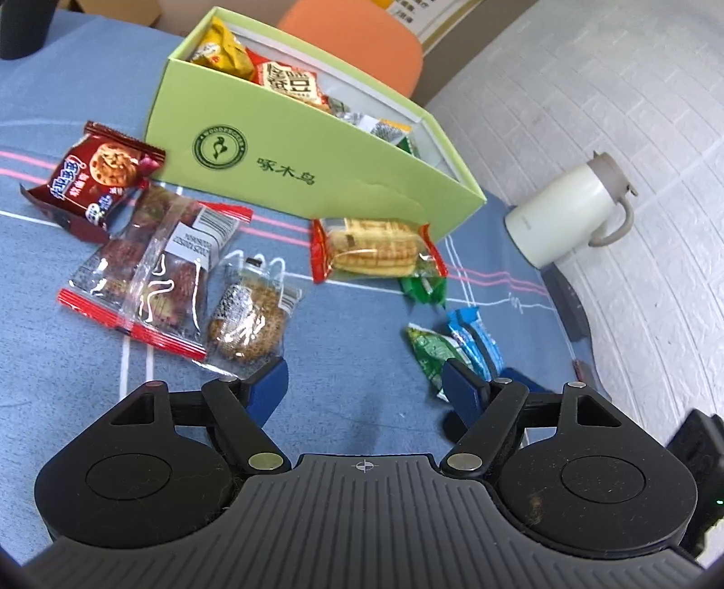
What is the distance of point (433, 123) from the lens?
1.206 ft

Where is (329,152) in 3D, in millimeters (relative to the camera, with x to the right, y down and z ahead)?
(-27, -91, 217)

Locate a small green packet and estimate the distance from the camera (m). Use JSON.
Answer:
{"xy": [423, 290], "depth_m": 0.279}

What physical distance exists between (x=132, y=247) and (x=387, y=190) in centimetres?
19.0

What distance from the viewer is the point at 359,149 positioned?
0.22 meters

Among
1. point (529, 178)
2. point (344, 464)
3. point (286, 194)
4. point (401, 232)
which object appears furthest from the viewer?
point (529, 178)

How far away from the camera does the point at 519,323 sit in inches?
16.76

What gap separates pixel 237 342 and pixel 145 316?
49mm

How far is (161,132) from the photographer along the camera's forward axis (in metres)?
0.16

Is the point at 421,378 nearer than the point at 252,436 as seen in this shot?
No

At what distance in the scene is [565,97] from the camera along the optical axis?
0.67 m

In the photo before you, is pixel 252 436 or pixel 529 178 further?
pixel 529 178

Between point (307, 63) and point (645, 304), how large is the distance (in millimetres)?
674

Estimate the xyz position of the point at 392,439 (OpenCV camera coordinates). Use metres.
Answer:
(0.016, 0.102, 0.209)

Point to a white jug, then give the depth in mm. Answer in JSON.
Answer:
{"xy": [565, 217], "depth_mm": 535}

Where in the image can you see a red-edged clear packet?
[153, 271]

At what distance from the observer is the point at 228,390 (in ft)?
0.29

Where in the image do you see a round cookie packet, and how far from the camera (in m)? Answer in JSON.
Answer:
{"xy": [249, 317], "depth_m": 0.164}

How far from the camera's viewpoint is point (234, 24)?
0.23 metres

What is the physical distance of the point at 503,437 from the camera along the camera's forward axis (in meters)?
0.07

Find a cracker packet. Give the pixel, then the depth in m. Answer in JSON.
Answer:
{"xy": [375, 249], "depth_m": 0.251}

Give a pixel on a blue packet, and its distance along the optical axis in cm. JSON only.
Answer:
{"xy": [475, 344], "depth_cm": 28.1}

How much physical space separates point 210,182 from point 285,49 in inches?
6.73
